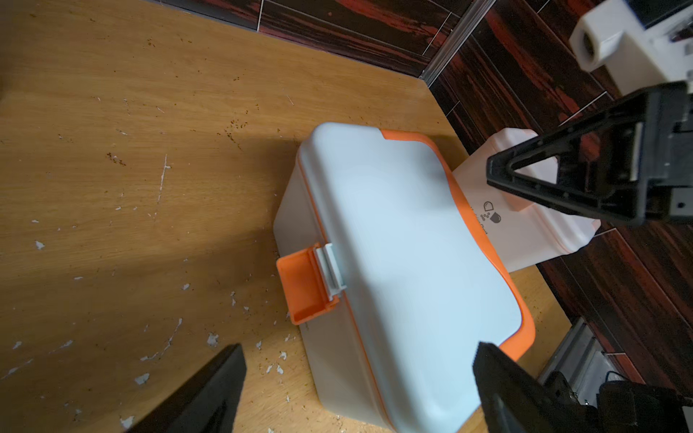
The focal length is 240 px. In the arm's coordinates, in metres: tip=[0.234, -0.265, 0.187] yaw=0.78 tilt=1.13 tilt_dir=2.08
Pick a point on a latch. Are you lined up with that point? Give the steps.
Latch: pixel (303, 287)
Going straight down, the gripper lands at: (259, 378)
Error right in the image: about -0.009 m (measured parallel to the ground, though from here the point appears right of the landing spot)
Error up in the image: about 0.039 m
Image right, in the arm's axes = (cos(yaw), sin(yaw)) = (cos(0.78), sin(0.78)) = (0.711, 0.703)
Image up, in the arm's axes = (-sin(yaw), cos(yaw)) = (-0.703, 0.711)
Move = error right * image right + error up * image up = -0.009 * (0.711, 0.703) + 0.039 * (-0.703, 0.711) = (-0.034, 0.021) m
New position = tip + move = (0.234, -0.265) + (-0.034, 0.021) = (0.200, -0.244) m
Length of the move = sqrt((-0.034)^2 + 0.021^2) = 0.040 m
Lined up (within 0.02 m)? 0.040 >= 0.02, so no
